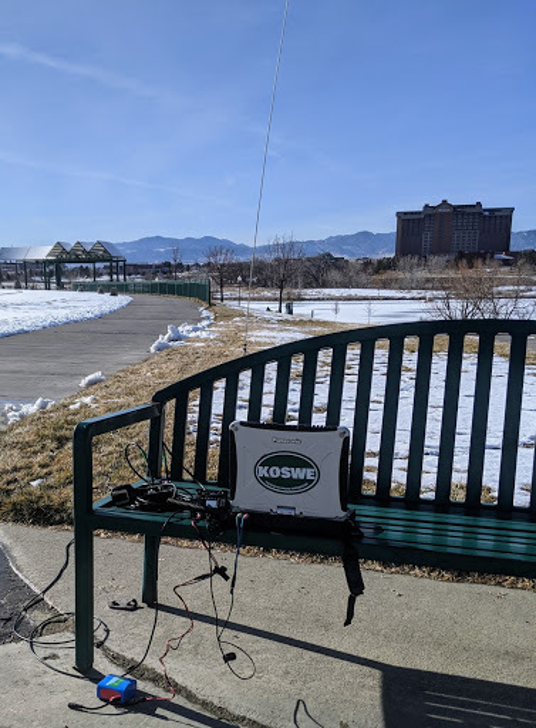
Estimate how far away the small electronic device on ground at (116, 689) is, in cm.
206.4
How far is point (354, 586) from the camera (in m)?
2.00
